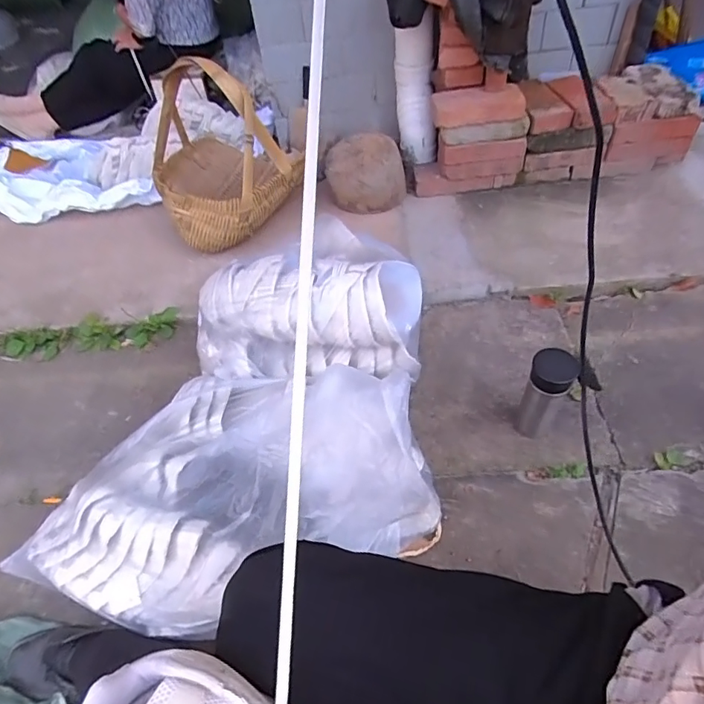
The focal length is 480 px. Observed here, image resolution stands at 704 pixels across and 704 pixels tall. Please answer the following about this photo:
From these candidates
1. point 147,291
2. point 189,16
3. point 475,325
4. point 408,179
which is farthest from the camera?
point 189,16

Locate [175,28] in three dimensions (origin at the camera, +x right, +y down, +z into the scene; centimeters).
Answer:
(-61.7, -112.9, 167.2)

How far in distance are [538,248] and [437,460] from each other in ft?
2.342

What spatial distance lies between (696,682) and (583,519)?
65.4 cm

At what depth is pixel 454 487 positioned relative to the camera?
91.2 cm

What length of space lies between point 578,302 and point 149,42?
161.3 cm

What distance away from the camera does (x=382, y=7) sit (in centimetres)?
130.4

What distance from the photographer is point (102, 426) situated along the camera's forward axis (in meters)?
1.066

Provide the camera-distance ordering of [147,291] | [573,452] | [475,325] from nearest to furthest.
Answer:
[573,452] → [475,325] → [147,291]

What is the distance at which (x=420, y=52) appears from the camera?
1.384 m

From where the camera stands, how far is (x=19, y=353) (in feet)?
4.024

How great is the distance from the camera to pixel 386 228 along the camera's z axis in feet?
4.956

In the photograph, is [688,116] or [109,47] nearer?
[688,116]

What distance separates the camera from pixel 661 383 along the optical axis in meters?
1.015

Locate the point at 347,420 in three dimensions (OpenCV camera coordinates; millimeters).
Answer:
(-7, 103, 726)

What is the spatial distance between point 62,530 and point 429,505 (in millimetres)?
613

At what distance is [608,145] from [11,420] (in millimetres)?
1738

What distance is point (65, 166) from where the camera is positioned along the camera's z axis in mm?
1783

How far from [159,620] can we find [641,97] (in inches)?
66.84

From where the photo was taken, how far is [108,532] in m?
0.720

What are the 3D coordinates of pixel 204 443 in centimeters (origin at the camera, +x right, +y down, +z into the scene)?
(-23.9, 14.9, 77.6)

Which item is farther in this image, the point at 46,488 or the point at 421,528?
the point at 46,488
